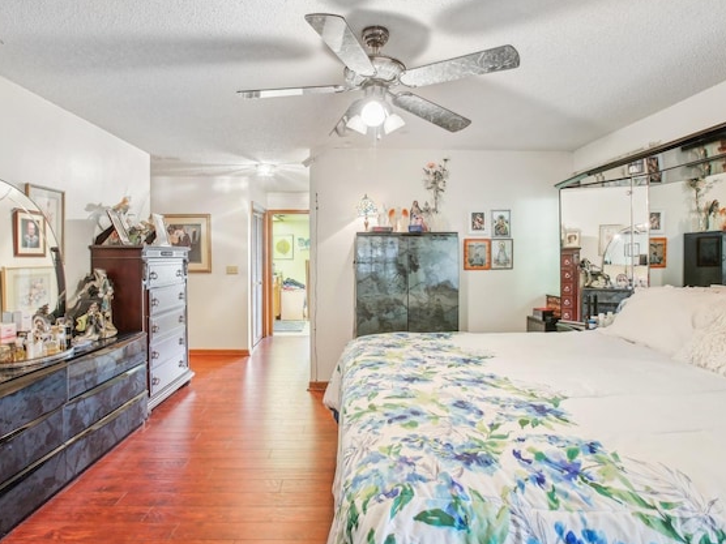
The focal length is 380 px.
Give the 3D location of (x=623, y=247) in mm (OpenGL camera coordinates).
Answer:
(2189, 210, -3213)

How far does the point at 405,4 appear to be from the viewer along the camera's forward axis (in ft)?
5.40

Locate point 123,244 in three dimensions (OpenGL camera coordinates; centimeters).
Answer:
(-203, 23, -317)

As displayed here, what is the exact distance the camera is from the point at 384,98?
193 cm

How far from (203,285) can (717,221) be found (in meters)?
5.23

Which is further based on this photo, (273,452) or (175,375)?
(175,375)

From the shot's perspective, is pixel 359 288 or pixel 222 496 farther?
pixel 359 288

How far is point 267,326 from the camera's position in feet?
21.0

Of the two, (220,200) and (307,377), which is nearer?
(307,377)

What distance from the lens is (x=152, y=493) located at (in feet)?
7.00

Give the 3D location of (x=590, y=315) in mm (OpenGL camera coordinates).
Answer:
(2087, -394, -3502)

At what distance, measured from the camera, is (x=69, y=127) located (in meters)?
2.93

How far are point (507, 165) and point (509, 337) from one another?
7.51ft

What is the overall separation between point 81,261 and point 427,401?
10.2 feet

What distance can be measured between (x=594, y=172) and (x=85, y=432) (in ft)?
14.5

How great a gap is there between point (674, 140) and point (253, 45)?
9.78 feet

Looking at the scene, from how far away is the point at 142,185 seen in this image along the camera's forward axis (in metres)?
3.98

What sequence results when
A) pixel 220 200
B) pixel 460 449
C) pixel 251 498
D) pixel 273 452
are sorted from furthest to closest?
pixel 220 200 → pixel 273 452 → pixel 251 498 → pixel 460 449

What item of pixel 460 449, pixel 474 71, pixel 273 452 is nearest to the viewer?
pixel 460 449

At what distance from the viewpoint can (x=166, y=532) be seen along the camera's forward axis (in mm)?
1837

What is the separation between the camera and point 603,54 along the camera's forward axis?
6.83 feet

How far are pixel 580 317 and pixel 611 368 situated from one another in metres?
1.95

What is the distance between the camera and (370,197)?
397 centimetres
